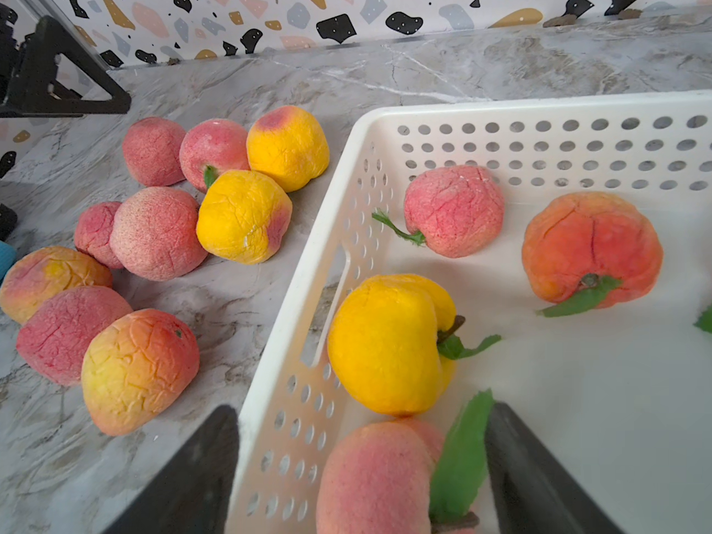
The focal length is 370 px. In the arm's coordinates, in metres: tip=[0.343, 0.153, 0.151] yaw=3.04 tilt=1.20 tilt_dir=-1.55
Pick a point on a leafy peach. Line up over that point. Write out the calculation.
Leafy peach: pixel (378, 485)
Going straight down, the gripper lands at: (417, 474)
Error right in the picture ~ -0.015 m
Error up in the picture ~ -0.004 m
Picture right, in the arm's axes = (cos(yaw), sin(yaw)) = (cos(3.04), sin(3.04)) = (-0.995, 0.101)
Picture up, in the arm's axes = (-sin(yaw), cos(yaw)) = (-0.101, -0.995)
Move = error right * picture right + error up * picture up = -0.015 * (-0.995, 0.101) + (-0.004) * (-0.101, -0.995) = (0.015, 0.002) m
Goal = tip + move = (0.343, 0.153) + (0.015, 0.002) = (0.358, 0.155) m
Length of the move = sqrt(0.015**2 + 0.002**2) = 0.015 m
Already lined up (within 0.02 m)? 0.015 < 0.02, so yes
